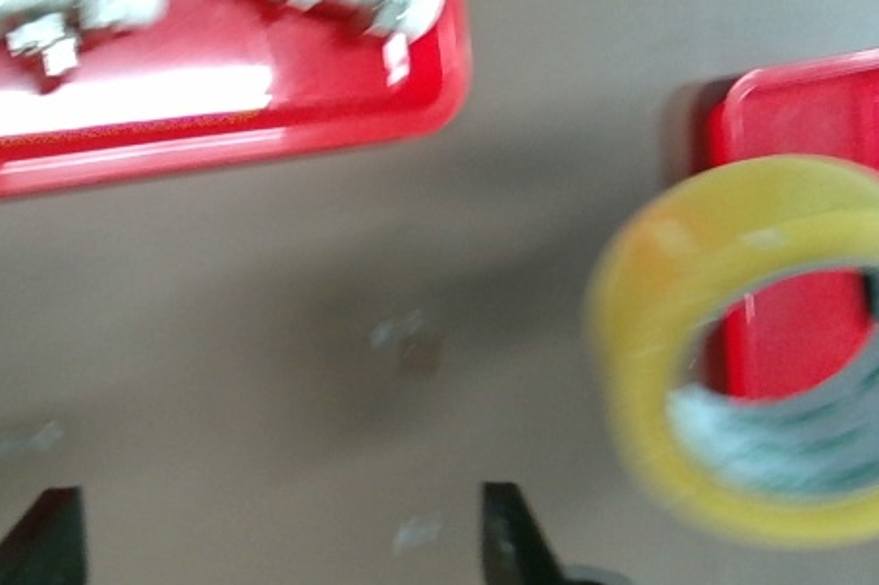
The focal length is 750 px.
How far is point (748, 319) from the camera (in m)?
0.599
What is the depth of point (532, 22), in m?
0.488
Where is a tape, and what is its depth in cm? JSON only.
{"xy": [835, 464], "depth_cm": 30.1}
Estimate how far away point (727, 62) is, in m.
0.586
